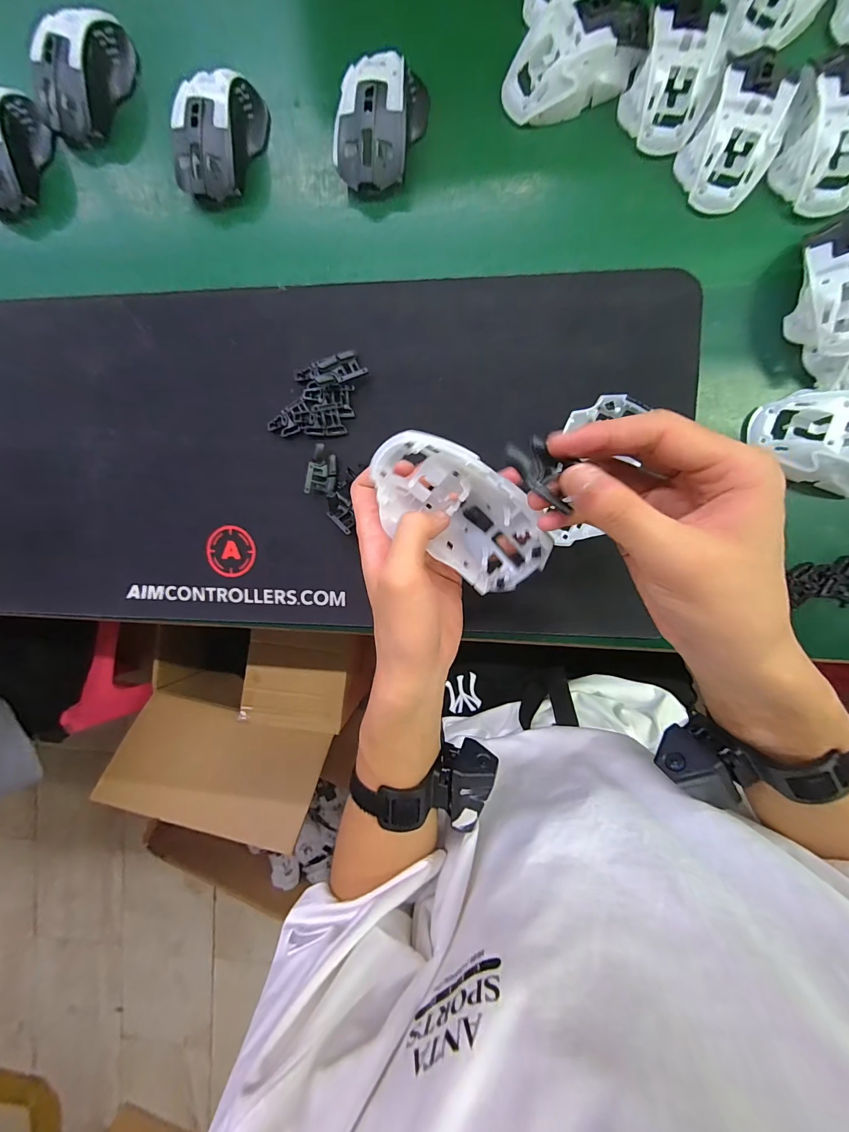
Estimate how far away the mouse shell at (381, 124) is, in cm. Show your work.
Opposite edges: (393, 49), (368, 198)
True size ≈ 12.6 cm
Size in pixels = √((393 - 368)² + (198 - 49)²) = 151 px
Focal length ≈ 390 px
Depth = focal length · true size / size in pixels = 390 · 12.6 / 151 = 32.5 cm
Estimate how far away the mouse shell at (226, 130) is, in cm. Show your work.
Opposite edges: (220, 68), (220, 207)
True size ≈ 12.3 cm
Size in pixels = 207 - 68 = 139 px
Depth = focal length · true size / size in pixels = 390 · 12.3 / 139 = 34.5 cm
